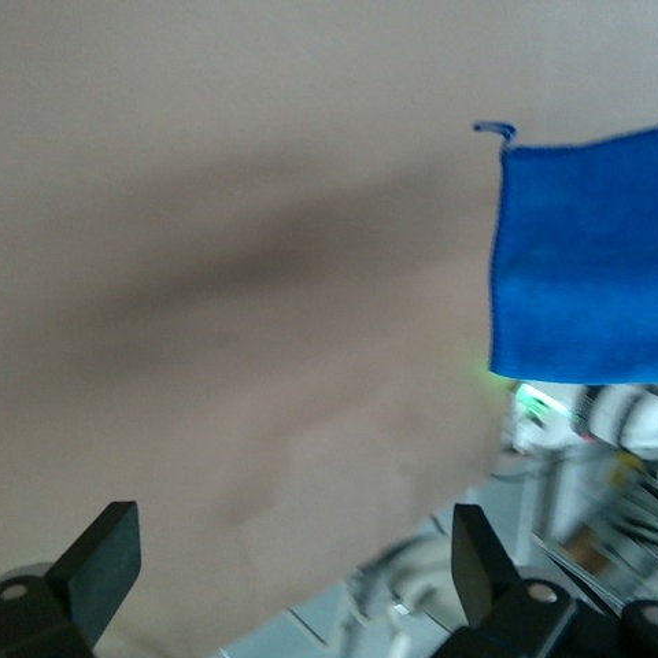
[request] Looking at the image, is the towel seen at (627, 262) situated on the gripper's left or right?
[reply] The towel seen at (627, 262)? right.
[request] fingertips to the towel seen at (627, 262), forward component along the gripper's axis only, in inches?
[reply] It's 7.0 in.
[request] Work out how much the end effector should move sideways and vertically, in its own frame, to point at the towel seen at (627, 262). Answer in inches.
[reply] Shift 7.8 in right and 3.6 in up.
